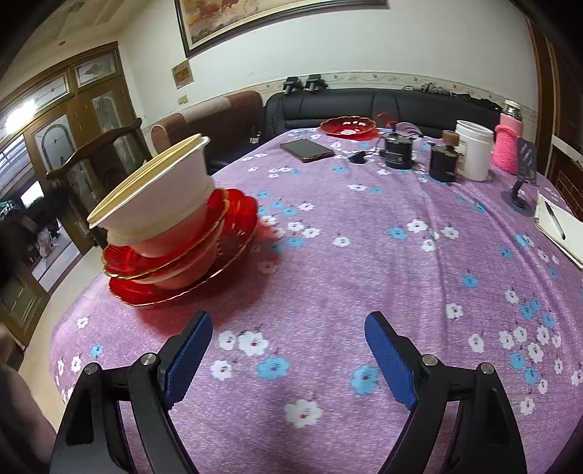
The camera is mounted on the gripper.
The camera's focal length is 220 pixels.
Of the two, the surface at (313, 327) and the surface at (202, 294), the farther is the surface at (202, 294).
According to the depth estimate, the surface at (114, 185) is 595 millimetres from the camera.
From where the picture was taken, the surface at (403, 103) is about 1021 millimetres away.
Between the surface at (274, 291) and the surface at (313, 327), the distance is 55 millimetres.
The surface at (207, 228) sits 191 millimetres from the camera.
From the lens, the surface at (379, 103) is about 1087 millimetres away.
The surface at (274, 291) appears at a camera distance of 214 millimetres.
